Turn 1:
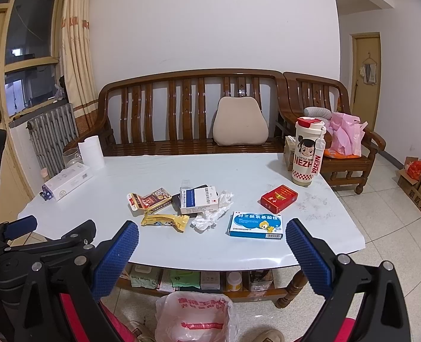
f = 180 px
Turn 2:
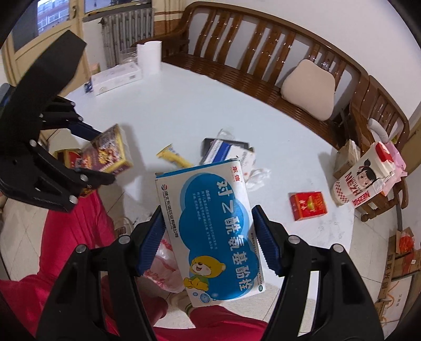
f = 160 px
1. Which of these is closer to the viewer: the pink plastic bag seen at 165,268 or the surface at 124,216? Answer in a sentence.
Checking the pink plastic bag seen at 165,268 against the surface at 124,216, the one with less depth is the pink plastic bag seen at 165,268.
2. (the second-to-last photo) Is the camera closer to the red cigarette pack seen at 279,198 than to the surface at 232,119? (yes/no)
yes
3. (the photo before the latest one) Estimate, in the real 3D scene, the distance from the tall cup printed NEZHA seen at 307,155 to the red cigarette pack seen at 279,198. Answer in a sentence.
Going straight from the tall cup printed NEZHA seen at 307,155 to the red cigarette pack seen at 279,198 covers 143 mm.
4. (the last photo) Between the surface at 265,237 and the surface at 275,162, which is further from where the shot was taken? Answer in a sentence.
Seen from the camera, of the surface at 275,162 and the surface at 265,237 the further one is the surface at 275,162.
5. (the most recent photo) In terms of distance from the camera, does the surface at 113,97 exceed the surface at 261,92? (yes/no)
no
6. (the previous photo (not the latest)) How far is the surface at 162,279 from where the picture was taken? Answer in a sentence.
The camera is separated from the surface at 162,279 by 580 mm.
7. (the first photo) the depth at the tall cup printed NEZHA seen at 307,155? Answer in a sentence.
The tall cup printed NEZHA seen at 307,155 sits 441 mm from the camera.
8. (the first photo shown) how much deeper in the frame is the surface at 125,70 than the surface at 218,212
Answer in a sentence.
From the viewpoint, the surface at 125,70 is farther than the surface at 218,212 by approximately 986 mm.
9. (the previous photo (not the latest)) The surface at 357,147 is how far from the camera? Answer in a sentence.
Judging by eye, the surface at 357,147 is 1008 mm from the camera.
